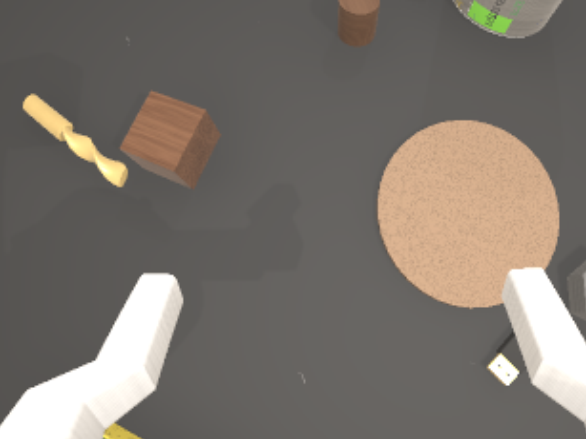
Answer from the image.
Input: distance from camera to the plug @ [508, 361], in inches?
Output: About 7.4 in
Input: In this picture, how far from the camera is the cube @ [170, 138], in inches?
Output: About 7.7 in
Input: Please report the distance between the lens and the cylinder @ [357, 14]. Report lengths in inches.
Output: About 8.0 in
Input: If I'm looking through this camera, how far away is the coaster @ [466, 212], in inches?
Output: About 8.1 in
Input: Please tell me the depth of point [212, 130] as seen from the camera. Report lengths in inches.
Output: About 8.5 in
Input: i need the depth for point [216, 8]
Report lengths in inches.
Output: About 9.7 in
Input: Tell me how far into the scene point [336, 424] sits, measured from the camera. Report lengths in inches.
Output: About 7.7 in
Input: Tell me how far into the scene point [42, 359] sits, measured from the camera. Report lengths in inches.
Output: About 8.4 in
